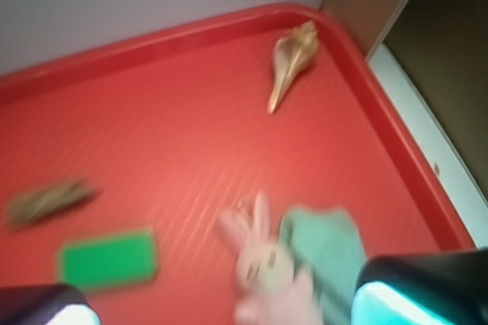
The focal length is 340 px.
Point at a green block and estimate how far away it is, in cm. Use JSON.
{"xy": [109, 259], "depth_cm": 22.8}
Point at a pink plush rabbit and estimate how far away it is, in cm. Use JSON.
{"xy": [274, 294], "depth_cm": 21.2}
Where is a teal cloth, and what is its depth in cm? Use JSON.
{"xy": [331, 249], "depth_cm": 22.5}
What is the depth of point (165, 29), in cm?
29.3
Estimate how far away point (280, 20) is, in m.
0.310
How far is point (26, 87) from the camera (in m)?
0.274
